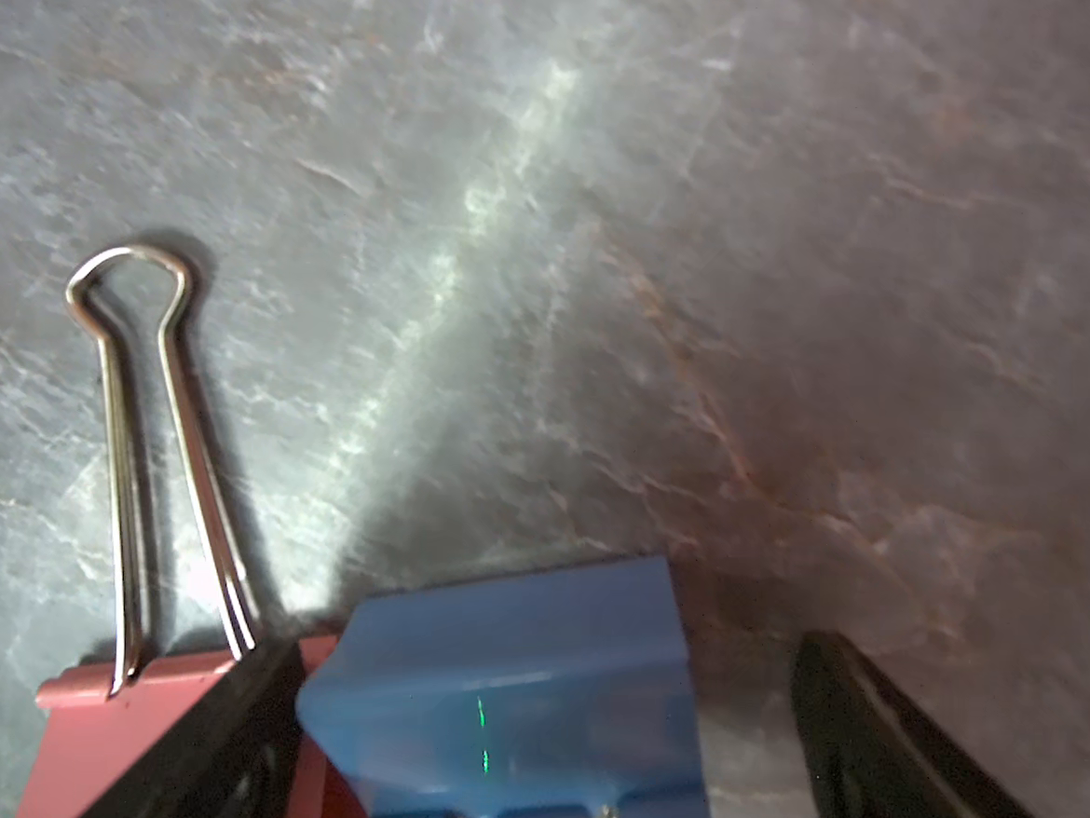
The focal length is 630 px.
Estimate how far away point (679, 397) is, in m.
0.099
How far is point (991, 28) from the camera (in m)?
0.091
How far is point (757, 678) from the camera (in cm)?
10.1
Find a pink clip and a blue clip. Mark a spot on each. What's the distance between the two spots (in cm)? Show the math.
Pink clip: pixel (112, 741), depth: about 10.1 cm
Blue clip: pixel (510, 698), depth: about 8.1 cm
Gap across the image: about 6.8 cm
Depth gap = 10.1 - 8.1 = 2.0 cm
Total distance = sqrt(gap across the image^2 + depth gap^2) = sqrt(6.8^2 + 2.0^2) = 7.1 cm
